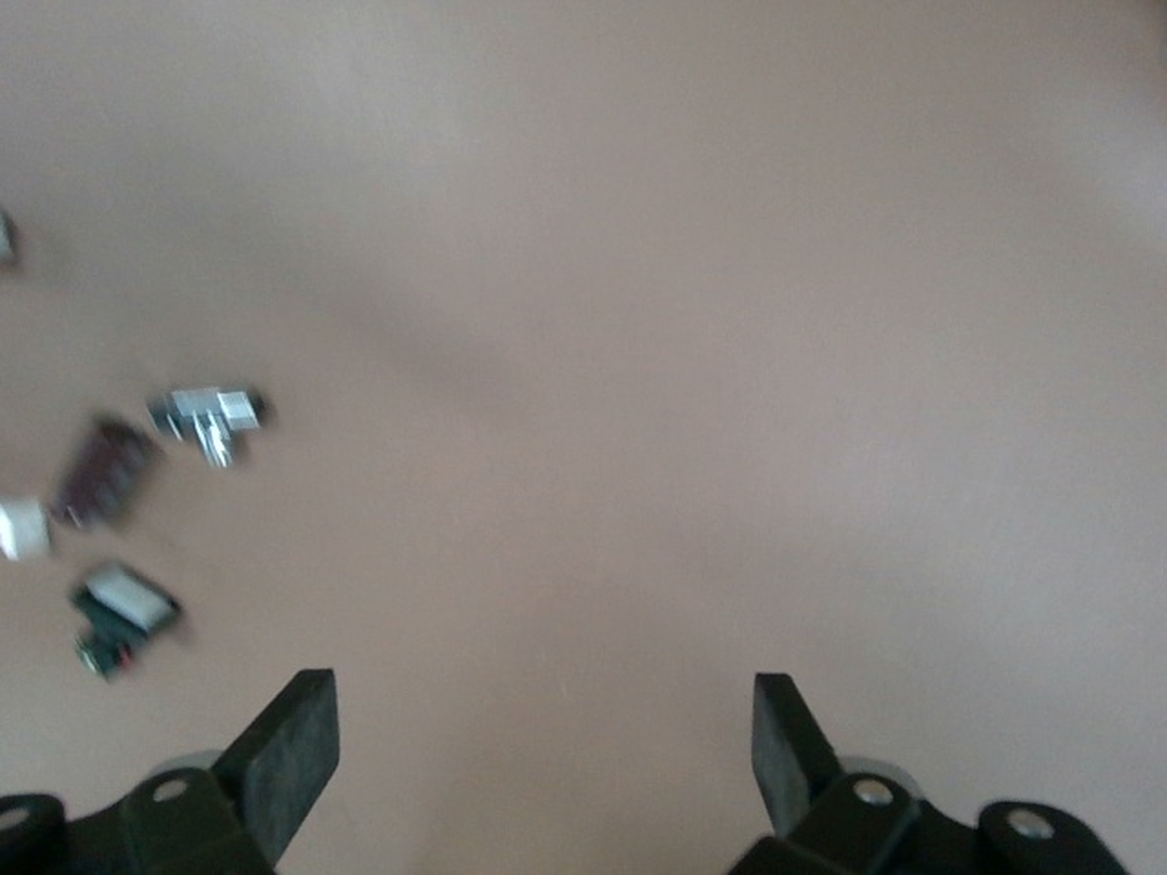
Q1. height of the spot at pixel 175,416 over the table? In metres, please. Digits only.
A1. 0.021

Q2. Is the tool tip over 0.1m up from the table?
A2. Yes

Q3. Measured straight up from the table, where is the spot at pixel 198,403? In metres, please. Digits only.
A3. 0.020

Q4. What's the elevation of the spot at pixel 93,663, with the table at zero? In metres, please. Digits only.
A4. 0.018

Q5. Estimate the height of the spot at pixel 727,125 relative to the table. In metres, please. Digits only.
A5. 0.000

